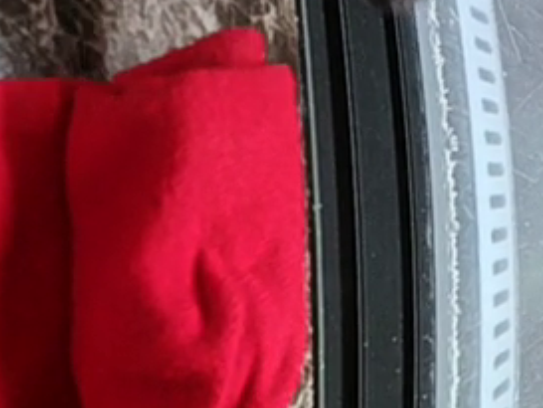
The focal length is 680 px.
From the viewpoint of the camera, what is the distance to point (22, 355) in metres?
0.085

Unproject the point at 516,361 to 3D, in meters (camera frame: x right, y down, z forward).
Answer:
(0.092, 0.060, 0.243)

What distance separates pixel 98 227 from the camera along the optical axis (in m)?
0.080

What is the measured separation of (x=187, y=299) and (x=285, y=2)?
0.088 m

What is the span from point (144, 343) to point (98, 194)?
0.063 ft

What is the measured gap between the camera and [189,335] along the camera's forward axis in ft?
0.251

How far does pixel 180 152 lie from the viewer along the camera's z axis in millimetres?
79

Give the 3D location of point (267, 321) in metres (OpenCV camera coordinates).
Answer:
(0.000, 0.014, 0.082)

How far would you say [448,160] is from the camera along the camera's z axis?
0.642 feet

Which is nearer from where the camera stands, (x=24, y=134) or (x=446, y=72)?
(x=24, y=134)

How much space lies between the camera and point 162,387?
0.076 metres

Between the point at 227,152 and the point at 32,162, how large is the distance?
2.7 centimetres

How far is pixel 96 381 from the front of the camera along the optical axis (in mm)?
79

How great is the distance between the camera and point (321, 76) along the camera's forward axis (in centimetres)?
15.5

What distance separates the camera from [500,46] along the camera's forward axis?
9.78 inches

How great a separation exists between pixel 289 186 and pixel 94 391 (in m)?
0.036

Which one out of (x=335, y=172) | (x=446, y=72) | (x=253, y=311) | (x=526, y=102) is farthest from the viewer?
(x=526, y=102)

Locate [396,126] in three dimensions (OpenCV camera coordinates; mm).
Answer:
(34, -20, 184)

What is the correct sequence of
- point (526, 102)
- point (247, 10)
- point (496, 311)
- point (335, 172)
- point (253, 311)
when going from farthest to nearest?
point (526, 102) → point (496, 311) → point (335, 172) → point (247, 10) → point (253, 311)

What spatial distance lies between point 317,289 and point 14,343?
7.8 centimetres

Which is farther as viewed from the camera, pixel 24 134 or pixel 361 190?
pixel 361 190

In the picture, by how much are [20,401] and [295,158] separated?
0.160 feet
